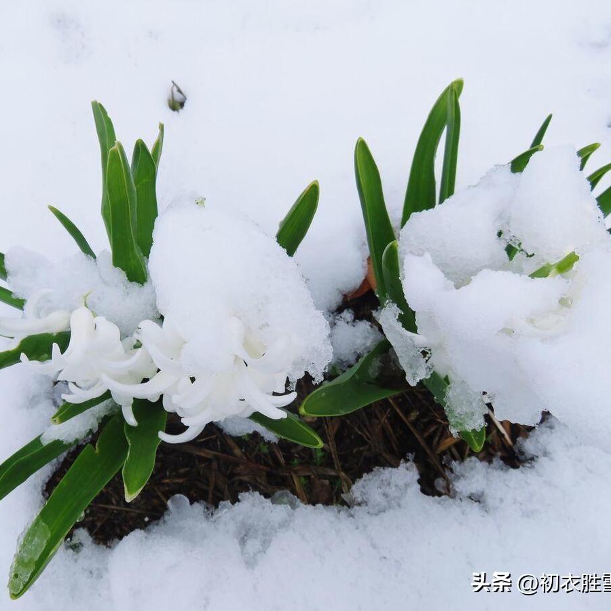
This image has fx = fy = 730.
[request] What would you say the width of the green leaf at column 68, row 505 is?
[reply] 1.9cm
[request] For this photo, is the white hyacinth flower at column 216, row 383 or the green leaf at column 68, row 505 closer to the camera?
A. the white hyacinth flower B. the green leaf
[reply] A
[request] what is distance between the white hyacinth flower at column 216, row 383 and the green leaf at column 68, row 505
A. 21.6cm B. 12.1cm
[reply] B
